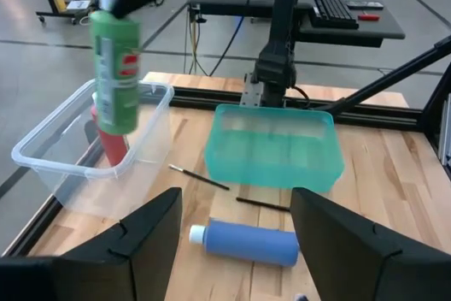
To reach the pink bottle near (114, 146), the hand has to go left.
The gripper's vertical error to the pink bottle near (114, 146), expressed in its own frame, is 10.8 centimeters down.
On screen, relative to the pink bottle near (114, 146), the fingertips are lower.
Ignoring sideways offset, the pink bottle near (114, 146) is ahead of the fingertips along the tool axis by 37.1 centimeters.
